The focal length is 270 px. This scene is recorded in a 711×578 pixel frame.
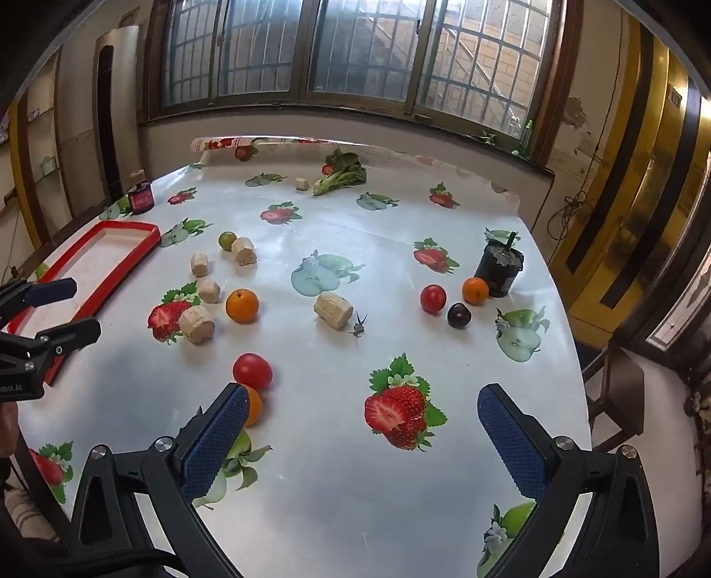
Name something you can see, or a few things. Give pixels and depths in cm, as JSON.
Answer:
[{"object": "red-rimmed tray", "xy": [133, 253], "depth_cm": 27.9}, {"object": "leafy vegetable", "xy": [339, 176], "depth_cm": 53.7}, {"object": "red tomato", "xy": [252, 371], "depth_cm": 20.5}, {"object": "orange", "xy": [475, 289], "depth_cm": 32.2}, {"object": "black pot", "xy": [497, 266], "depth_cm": 32.9}, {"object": "green fruit", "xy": [226, 240], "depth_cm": 33.4}]

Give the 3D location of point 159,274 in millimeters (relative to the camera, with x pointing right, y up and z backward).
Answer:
(-276, 43, -295)

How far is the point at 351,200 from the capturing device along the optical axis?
505 mm

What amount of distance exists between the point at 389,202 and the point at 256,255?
30.2 cm

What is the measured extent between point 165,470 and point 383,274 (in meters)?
0.33

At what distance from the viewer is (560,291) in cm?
115.6

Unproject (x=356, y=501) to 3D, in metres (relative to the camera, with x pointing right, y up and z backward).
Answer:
(-0.004, -0.144, -0.165)

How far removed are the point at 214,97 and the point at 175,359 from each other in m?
1.87

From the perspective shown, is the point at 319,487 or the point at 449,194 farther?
the point at 449,194

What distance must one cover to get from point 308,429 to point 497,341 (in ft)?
0.77

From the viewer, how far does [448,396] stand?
0.788 feet

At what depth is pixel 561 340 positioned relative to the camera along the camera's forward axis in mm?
266

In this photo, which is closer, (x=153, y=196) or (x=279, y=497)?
(x=279, y=497)

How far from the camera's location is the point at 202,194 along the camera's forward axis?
47.9cm

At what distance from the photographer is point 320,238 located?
39.4 centimetres

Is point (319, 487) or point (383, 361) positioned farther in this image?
point (383, 361)

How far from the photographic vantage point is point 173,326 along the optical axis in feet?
0.81

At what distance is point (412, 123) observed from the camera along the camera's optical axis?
1061 mm
